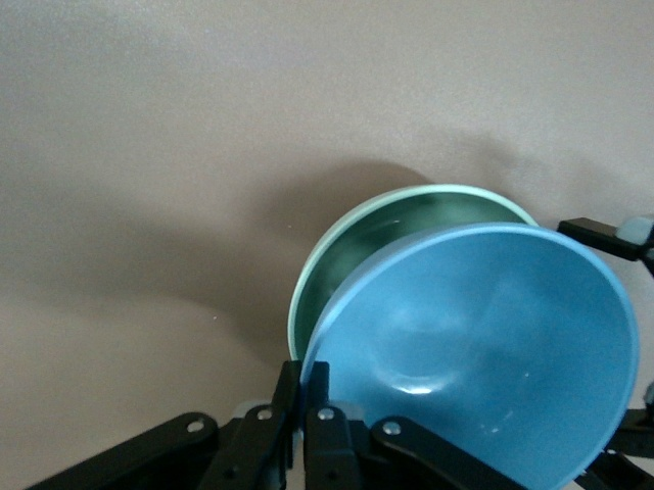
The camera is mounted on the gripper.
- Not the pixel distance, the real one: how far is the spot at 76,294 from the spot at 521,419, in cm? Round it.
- 23 cm
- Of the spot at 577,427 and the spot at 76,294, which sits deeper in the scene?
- the spot at 76,294
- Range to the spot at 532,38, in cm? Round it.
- 20 cm
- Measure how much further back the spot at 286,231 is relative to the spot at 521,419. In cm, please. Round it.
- 3 cm
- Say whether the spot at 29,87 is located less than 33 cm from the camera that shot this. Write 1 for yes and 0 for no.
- 1
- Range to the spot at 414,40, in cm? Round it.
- 19 cm
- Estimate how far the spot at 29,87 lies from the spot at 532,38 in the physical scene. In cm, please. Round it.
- 24 cm
